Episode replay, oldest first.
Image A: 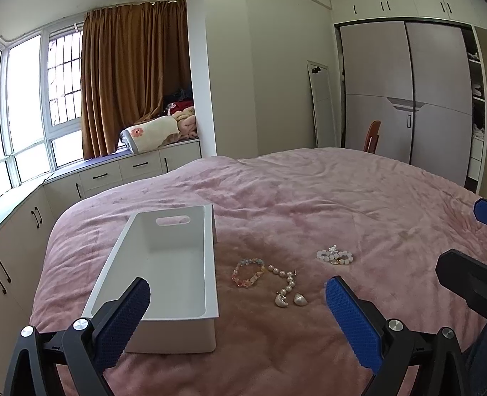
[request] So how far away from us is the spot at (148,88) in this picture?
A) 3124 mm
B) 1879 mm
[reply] B)
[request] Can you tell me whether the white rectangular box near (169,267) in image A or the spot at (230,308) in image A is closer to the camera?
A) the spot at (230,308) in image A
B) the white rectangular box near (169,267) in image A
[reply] A)
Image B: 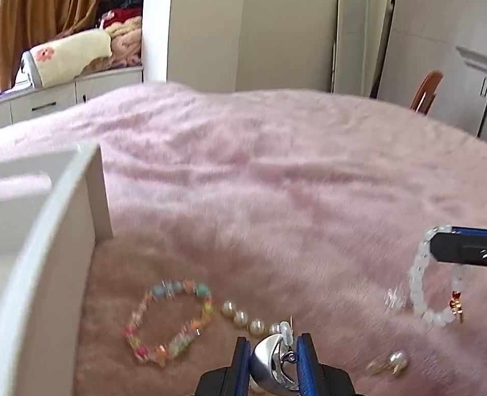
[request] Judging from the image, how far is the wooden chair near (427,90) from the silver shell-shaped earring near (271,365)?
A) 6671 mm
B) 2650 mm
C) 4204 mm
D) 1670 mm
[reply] D)
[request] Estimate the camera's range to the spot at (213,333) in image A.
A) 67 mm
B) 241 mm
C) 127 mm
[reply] B)
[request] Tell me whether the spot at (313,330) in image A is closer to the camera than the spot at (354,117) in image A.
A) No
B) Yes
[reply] B)
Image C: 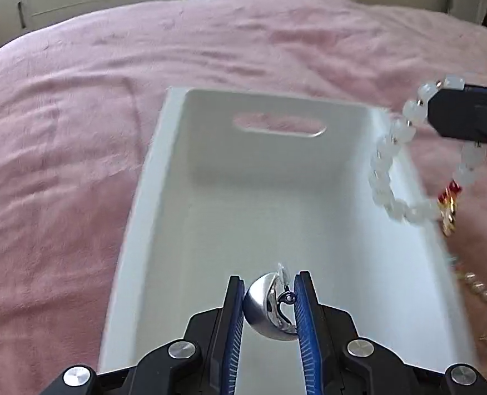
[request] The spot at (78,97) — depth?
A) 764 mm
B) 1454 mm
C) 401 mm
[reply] C)
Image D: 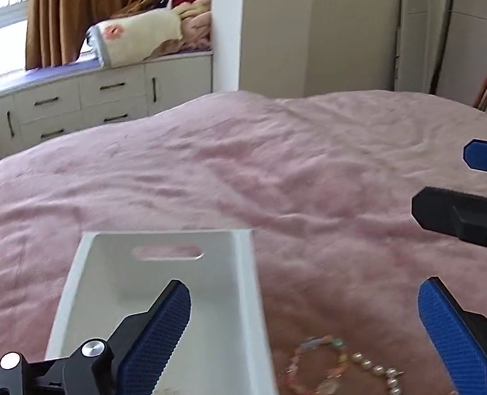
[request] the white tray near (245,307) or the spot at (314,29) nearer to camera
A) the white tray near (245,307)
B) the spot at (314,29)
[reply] A)
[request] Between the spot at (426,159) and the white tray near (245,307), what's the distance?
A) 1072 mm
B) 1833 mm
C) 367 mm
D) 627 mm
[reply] D)
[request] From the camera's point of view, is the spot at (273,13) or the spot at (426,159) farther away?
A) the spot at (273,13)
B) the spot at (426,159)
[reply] A)
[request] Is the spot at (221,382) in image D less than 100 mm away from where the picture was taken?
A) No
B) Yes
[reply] A)
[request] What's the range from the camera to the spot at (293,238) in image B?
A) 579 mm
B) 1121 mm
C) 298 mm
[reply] C)
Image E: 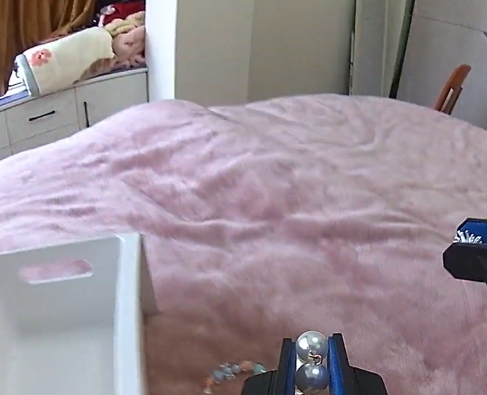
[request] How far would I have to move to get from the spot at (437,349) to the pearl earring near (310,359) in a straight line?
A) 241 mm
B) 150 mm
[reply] A)
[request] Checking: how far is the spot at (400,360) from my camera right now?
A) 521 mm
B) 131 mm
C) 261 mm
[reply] C)
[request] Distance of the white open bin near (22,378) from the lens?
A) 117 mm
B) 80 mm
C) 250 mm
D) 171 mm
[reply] C)
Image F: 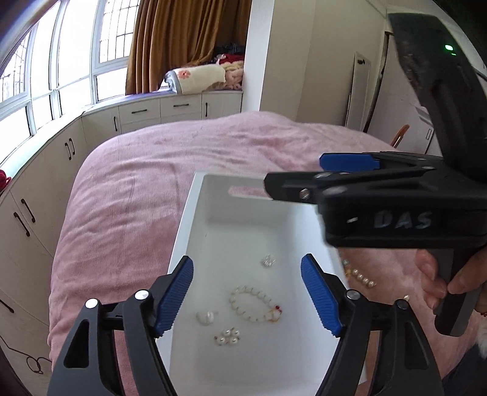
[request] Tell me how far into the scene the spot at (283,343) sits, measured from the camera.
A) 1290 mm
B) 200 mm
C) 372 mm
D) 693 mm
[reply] B)
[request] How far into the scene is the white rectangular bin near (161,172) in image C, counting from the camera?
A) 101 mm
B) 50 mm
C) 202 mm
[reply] C)
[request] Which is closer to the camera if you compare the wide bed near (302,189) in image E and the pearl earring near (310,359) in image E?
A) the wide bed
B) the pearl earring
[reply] B)
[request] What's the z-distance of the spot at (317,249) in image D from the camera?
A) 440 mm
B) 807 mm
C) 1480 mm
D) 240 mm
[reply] A)
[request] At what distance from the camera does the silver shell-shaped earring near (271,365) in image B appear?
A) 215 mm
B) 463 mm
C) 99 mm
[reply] C)
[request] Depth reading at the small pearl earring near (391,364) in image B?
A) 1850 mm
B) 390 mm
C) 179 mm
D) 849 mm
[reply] C)
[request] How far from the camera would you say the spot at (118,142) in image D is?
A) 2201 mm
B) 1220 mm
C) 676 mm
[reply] C)
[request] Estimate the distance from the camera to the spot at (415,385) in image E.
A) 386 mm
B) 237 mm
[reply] B)
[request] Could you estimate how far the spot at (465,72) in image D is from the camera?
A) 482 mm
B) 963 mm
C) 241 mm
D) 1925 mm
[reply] D)
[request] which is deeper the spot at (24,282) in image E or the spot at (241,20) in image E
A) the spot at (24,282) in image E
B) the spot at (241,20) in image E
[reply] B)
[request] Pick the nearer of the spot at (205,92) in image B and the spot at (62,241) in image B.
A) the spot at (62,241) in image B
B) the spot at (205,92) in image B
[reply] A)
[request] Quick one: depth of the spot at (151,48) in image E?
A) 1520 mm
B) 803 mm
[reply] A)
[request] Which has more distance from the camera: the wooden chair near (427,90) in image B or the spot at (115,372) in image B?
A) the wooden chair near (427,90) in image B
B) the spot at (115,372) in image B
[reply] A)
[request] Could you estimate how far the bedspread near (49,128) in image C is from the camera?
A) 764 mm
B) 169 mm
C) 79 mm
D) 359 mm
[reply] D)
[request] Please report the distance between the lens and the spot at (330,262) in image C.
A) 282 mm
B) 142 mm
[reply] A)
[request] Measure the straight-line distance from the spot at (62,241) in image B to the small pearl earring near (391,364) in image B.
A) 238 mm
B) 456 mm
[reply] A)
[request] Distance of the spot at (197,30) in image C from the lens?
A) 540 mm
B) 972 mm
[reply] A)
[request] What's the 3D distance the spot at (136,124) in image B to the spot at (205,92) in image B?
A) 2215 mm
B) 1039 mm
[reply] B)
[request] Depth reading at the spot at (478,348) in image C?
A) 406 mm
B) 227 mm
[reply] B)
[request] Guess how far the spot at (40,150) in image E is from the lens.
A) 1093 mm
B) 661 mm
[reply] B)
